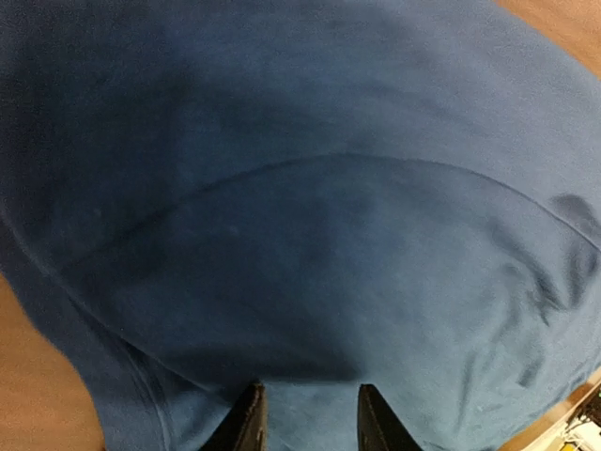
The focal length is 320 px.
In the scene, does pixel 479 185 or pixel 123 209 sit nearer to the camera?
pixel 123 209

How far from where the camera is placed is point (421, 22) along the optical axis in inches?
3.03

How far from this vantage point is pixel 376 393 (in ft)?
0.273

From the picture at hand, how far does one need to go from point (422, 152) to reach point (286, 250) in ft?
0.166

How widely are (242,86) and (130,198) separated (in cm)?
3.9

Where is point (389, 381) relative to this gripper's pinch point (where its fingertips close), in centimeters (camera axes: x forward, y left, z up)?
(2.1, -3.1, -0.5)

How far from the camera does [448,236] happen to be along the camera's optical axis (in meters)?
0.104

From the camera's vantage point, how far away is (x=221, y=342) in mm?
89

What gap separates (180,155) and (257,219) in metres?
0.026

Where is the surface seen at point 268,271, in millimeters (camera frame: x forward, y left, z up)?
(87, 11, -10)

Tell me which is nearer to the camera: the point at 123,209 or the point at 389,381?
the point at 123,209

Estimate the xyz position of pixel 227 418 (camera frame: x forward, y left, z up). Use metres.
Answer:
(0.070, 0.021, -0.047)

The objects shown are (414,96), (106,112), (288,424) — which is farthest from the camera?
(288,424)

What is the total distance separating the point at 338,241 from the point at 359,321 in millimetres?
30

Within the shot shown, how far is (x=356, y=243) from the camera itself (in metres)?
0.093

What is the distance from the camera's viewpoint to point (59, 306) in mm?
71

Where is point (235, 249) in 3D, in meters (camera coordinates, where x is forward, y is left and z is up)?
(0.082, 0.019, -0.004)

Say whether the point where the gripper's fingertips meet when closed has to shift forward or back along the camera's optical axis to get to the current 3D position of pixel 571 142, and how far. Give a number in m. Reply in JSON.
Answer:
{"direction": "forward", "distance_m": 0.026}

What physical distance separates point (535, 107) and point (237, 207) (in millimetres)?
127

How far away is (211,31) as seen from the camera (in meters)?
0.062

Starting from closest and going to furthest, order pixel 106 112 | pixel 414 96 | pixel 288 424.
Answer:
pixel 106 112 < pixel 414 96 < pixel 288 424

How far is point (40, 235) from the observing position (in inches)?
2.47

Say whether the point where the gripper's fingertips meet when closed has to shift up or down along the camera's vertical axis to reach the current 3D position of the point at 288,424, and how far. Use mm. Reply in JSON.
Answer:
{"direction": "down", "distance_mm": 22}

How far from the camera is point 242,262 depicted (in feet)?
0.274

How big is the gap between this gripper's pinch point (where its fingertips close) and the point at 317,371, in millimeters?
12

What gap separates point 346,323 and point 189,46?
0.092 meters

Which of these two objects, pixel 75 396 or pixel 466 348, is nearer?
pixel 75 396
